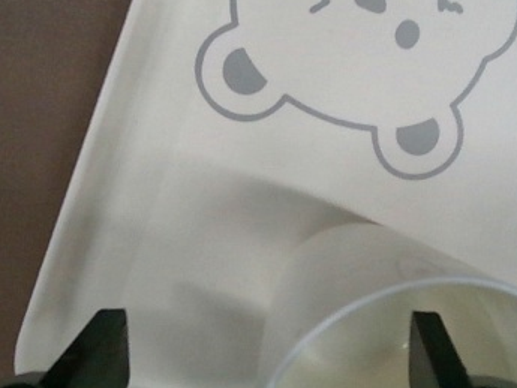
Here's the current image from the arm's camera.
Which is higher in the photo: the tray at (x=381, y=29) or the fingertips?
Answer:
the tray at (x=381, y=29)
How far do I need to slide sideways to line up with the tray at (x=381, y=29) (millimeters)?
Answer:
right by 36mm
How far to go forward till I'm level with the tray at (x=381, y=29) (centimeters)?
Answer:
3.6cm
